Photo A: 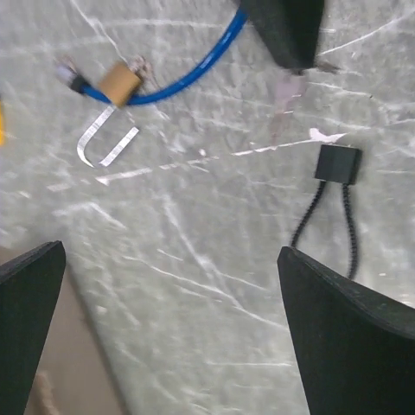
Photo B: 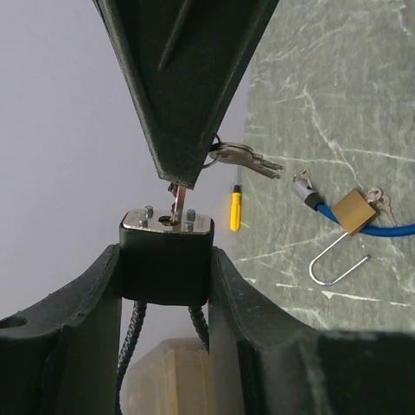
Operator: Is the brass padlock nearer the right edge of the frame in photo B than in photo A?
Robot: yes
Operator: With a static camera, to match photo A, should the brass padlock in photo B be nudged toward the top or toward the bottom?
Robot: toward the top
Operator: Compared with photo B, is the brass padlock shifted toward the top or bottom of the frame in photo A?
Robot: top
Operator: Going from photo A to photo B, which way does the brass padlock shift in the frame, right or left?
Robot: right
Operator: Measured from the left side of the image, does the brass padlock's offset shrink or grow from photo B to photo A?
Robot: shrink
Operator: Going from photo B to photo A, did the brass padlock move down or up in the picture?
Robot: up
